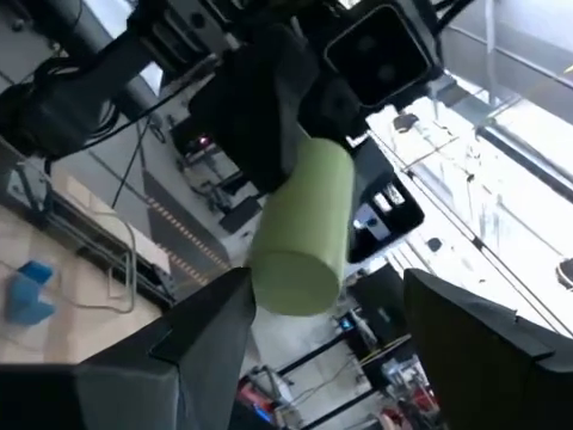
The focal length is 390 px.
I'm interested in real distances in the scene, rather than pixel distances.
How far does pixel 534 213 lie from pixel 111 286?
3866mm

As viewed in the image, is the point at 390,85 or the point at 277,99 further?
the point at 390,85

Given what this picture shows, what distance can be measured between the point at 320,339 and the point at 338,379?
1.480 ft

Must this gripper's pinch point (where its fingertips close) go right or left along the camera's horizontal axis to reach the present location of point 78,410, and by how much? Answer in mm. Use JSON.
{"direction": "left", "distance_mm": 33}

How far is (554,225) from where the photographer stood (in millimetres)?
3360

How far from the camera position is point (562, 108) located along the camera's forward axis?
300.8cm

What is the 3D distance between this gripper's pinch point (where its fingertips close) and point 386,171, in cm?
10.8

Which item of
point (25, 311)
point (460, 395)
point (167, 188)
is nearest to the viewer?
point (460, 395)

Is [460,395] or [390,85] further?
[390,85]

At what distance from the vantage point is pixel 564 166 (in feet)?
10.672

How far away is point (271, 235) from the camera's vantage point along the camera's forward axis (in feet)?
0.373

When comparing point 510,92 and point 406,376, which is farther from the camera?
point 510,92

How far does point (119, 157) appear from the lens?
340.9 cm

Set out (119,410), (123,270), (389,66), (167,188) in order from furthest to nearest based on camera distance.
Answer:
(167,188) > (123,270) > (389,66) > (119,410)

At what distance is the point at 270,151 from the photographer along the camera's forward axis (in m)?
0.142

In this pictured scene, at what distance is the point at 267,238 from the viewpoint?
11.4cm

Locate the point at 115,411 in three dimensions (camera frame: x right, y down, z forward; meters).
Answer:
(-0.018, 0.021, 0.040)

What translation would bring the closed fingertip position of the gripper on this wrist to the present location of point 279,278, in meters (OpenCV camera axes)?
(-0.015, -0.001, 0.003)

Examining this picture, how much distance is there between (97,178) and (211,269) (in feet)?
5.002

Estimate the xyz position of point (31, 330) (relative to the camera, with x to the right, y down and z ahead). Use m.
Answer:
(-0.286, 0.129, 0.434)

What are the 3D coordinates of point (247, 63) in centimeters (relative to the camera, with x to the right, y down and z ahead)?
(-1.7, -6.7, 17.1)

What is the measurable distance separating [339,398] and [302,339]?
27.73 inches

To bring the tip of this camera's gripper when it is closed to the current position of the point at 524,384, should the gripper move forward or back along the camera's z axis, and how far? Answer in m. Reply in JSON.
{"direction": "back", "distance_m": 0.050}

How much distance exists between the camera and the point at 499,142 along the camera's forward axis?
3.581m

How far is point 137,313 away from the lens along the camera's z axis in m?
0.646

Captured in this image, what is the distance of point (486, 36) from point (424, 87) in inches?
149.54

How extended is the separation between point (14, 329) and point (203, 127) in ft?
1.253
